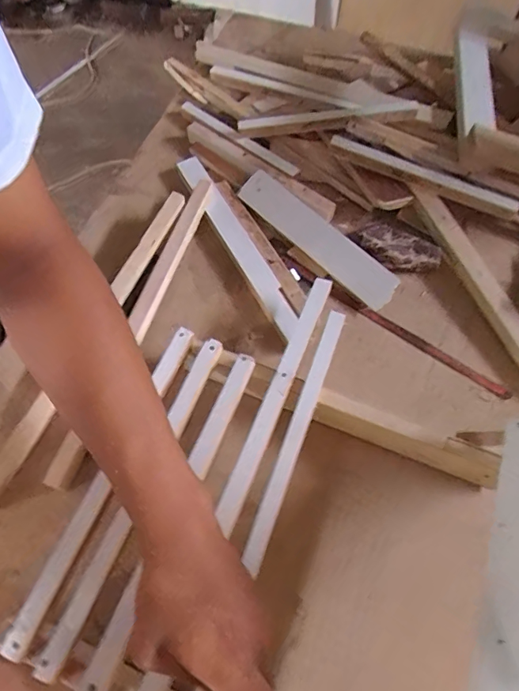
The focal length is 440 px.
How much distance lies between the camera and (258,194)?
1.967ft

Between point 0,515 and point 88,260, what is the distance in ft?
0.866

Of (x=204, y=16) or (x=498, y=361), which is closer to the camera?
(x=498, y=361)

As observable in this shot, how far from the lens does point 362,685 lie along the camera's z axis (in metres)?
0.355

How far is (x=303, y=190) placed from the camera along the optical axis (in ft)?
1.931

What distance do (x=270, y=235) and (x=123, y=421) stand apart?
0.352 meters

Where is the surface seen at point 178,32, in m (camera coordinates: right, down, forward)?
(-0.409, -1.584, 2.246)

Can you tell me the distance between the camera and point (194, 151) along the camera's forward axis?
65.5cm

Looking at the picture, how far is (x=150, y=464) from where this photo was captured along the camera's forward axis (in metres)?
0.317

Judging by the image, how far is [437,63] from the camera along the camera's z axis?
28.94 inches

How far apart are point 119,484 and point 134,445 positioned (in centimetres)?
2.9

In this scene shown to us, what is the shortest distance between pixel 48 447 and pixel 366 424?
31.8 centimetres

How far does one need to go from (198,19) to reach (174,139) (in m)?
2.038

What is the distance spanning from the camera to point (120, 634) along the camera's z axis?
0.321m

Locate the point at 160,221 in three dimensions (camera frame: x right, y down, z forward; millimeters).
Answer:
(-122, -153, 548)

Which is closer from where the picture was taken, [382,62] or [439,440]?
[439,440]

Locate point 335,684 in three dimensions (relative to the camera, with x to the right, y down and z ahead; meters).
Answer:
(0.062, 0.273, 0.358)

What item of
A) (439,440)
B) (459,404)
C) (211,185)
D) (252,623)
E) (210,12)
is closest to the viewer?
(252,623)

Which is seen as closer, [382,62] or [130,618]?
[130,618]

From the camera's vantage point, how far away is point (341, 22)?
2.308 m

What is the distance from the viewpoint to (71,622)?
32.8 centimetres

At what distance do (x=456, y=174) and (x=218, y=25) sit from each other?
2110 millimetres

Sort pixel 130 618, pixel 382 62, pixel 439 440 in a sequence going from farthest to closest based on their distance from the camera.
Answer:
pixel 382 62 > pixel 439 440 > pixel 130 618
